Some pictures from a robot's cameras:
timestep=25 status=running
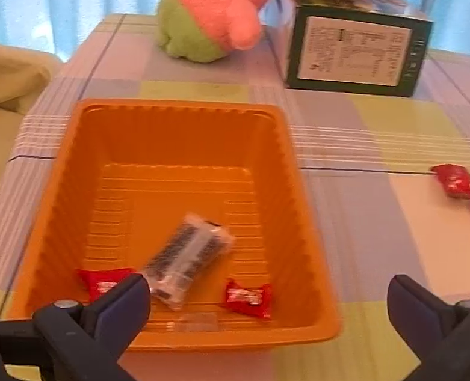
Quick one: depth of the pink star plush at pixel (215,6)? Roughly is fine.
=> 603 mm.
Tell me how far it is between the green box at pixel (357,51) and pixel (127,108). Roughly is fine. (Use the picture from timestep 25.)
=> 337 mm.
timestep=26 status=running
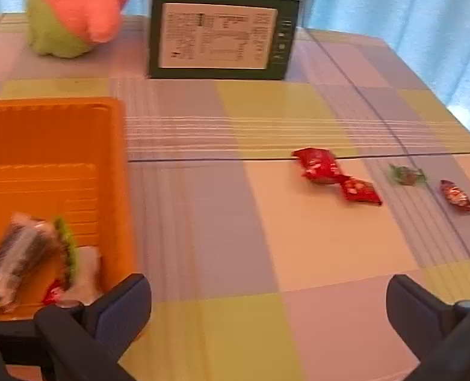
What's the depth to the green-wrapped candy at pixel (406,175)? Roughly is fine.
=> 508 mm.
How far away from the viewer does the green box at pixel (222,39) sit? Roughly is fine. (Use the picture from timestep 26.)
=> 591 mm.
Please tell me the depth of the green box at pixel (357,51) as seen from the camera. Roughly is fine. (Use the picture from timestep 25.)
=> 594 mm.
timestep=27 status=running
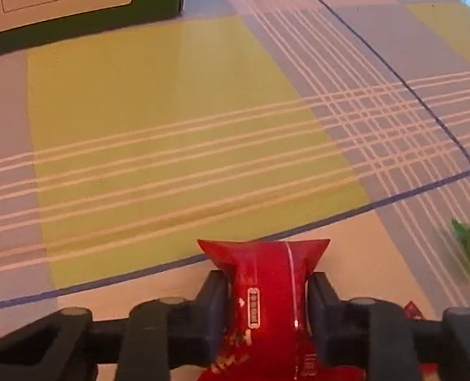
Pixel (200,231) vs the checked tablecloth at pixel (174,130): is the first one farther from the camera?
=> Nope.
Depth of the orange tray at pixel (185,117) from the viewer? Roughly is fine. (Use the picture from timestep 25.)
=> 455 mm.
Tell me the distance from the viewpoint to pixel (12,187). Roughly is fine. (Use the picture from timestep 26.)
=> 415 mm.
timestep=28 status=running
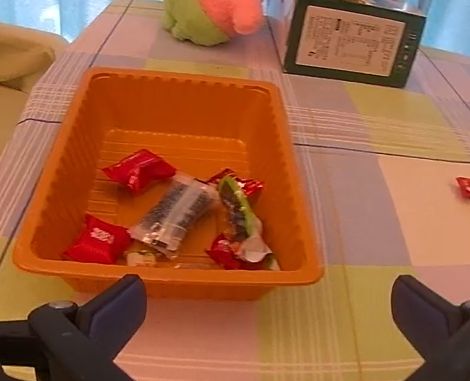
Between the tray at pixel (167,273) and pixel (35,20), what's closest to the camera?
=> The tray at pixel (167,273).
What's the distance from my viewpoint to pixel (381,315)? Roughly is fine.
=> 361 mm.
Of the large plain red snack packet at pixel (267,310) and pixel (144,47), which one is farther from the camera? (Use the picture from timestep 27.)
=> Pixel (144,47).
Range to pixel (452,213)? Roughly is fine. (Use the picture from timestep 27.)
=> 209 mm.
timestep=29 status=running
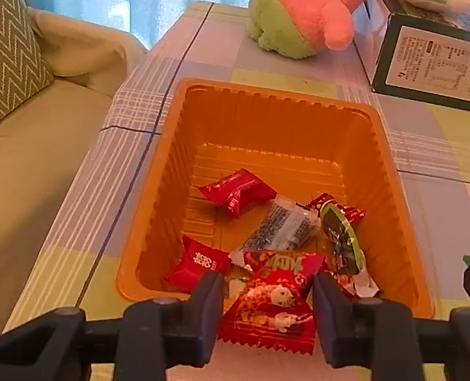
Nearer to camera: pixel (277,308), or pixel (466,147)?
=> Pixel (277,308).
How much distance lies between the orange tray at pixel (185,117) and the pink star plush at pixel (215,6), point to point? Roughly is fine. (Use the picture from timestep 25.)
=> 240 mm.
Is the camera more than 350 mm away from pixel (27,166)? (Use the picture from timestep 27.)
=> Nope.
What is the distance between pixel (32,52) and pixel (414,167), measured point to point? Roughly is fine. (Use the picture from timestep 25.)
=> 966 mm.
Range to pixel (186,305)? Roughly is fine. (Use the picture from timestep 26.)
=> 356 mm.
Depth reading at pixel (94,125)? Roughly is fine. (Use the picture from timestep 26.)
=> 440 mm.
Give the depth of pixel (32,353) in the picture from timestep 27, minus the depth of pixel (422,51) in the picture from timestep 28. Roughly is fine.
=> -749 mm.
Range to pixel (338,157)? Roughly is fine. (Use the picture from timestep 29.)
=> 490 mm.
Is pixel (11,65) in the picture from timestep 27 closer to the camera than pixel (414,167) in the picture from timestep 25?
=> Yep.
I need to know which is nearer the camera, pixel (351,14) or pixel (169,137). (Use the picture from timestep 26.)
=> Pixel (169,137).
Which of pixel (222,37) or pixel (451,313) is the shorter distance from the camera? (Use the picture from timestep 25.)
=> Pixel (451,313).
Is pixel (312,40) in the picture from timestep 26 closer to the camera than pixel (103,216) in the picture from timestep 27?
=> Nope.
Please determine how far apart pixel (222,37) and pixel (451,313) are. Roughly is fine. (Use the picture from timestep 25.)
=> 580 mm.
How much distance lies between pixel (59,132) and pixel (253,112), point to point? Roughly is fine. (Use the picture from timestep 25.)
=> 233 mm.
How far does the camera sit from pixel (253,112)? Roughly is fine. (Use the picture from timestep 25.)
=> 460 mm.
